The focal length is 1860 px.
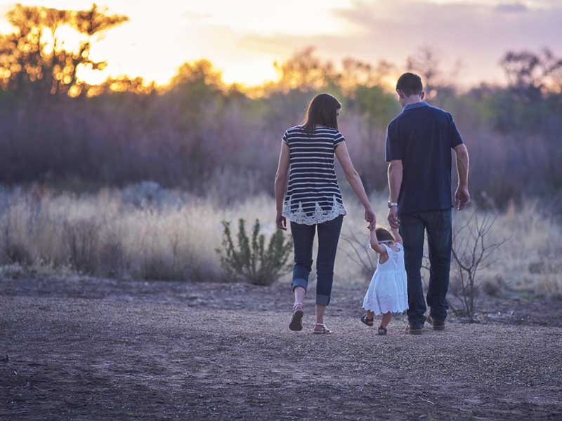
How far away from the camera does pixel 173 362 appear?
39.2 ft

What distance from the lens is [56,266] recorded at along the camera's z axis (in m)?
25.7

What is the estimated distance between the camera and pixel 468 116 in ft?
241

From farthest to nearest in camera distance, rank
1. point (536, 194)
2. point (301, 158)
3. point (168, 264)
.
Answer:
point (536, 194) > point (168, 264) > point (301, 158)

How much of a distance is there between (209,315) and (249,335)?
9.97 ft

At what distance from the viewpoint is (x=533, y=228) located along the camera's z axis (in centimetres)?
3489

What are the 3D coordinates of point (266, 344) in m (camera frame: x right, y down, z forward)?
(-0.10, 0.95, 13.28)

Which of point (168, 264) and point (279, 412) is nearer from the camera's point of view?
point (279, 412)

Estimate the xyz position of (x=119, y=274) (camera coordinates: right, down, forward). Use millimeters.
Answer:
(-2209, 867, 25399)

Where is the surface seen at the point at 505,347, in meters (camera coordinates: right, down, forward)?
(1.57, 0.96, 13.03)

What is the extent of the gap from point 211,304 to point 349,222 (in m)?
13.0

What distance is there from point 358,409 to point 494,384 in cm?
152

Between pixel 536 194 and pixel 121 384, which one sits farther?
pixel 536 194

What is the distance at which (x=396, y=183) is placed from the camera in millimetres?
13929

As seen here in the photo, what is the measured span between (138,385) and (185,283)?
46.2 ft

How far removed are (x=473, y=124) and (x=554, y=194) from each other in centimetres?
1921

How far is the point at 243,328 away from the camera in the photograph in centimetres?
1506

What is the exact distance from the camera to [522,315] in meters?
19.9

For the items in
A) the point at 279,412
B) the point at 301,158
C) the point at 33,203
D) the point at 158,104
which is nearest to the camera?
the point at 279,412

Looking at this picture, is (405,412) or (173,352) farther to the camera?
(173,352)

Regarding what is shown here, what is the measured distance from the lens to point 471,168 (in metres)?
50.4

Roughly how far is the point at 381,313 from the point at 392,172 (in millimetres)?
1127

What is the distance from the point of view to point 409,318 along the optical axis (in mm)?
14186
